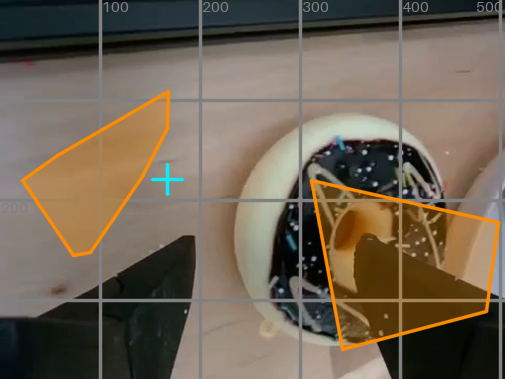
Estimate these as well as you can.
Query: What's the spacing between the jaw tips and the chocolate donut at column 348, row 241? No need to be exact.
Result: 0.03 m
